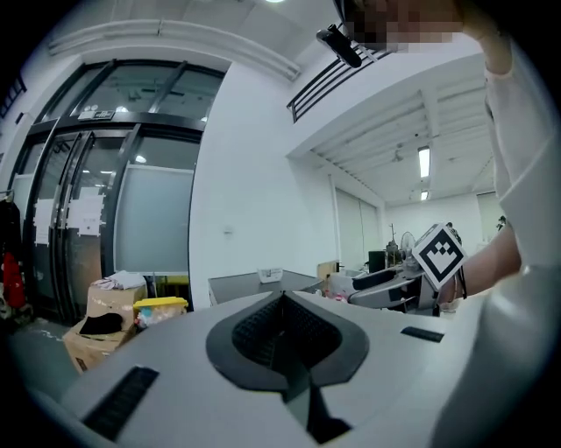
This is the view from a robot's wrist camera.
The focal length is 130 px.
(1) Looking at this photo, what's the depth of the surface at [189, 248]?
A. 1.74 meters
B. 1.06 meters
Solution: B. 1.06 meters
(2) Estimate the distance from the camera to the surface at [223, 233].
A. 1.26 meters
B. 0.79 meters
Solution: A. 1.26 meters
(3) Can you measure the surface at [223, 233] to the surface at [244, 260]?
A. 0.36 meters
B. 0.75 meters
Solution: A. 0.36 meters
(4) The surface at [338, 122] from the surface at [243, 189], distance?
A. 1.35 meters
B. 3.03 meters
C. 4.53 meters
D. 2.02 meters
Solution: A. 1.35 meters
